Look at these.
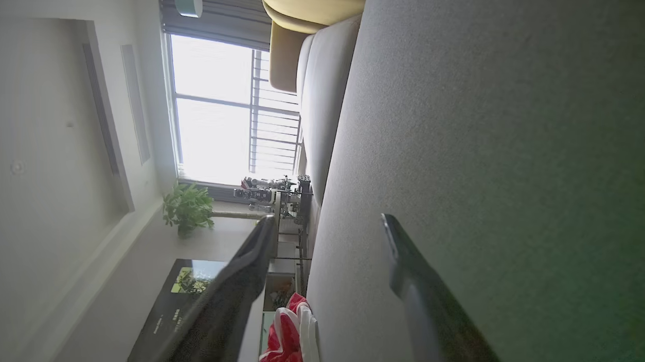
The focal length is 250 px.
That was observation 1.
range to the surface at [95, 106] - 2.77 m.
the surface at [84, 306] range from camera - 2.19 m.
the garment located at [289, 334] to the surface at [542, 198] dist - 0.51 m.
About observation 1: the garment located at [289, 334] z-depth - 0.48 m.
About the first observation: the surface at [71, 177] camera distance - 2.45 m.
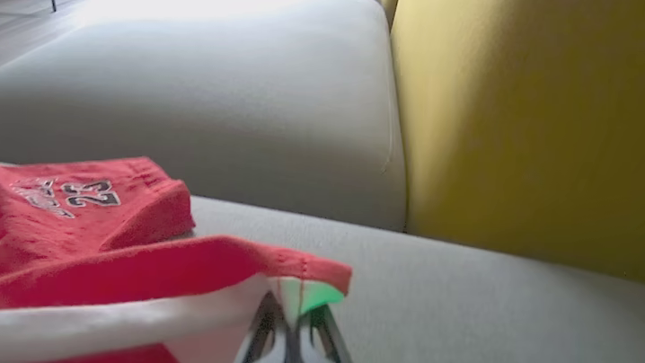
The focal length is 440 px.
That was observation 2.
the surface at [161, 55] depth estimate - 0.61 m.
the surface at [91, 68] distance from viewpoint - 0.55 m.
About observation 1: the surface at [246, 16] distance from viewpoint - 3.38 m.
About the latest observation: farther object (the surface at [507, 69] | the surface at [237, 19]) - The surface at [237, 19].
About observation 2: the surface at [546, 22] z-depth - 0.38 m.
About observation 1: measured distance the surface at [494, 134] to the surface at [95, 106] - 3.78 m.
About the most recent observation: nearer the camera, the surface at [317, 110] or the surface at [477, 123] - The surface at [477, 123].
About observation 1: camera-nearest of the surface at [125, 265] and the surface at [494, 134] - The surface at [494, 134].
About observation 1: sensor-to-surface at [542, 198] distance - 0.11 m.
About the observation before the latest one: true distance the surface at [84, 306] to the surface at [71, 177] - 1.27 m.
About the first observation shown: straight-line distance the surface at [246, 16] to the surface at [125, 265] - 3.49 m.
